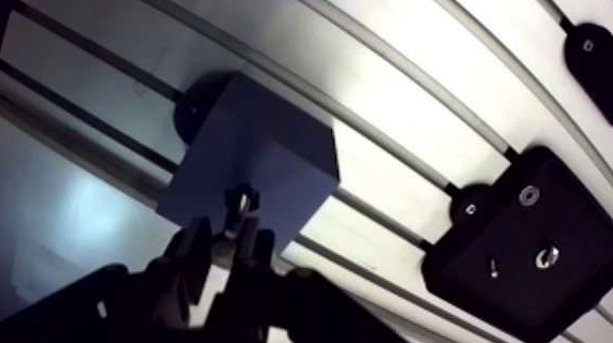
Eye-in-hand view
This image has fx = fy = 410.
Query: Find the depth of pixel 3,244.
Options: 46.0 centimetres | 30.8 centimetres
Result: 30.8 centimetres
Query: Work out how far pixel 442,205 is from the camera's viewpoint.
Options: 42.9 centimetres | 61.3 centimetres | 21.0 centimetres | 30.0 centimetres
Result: 30.0 centimetres
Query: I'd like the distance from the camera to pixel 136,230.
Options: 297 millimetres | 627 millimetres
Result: 297 millimetres
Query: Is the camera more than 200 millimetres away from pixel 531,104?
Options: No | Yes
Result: Yes
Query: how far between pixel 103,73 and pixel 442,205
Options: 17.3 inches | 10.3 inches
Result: 10.3 inches
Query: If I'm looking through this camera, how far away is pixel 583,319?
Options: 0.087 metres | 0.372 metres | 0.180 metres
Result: 0.372 metres
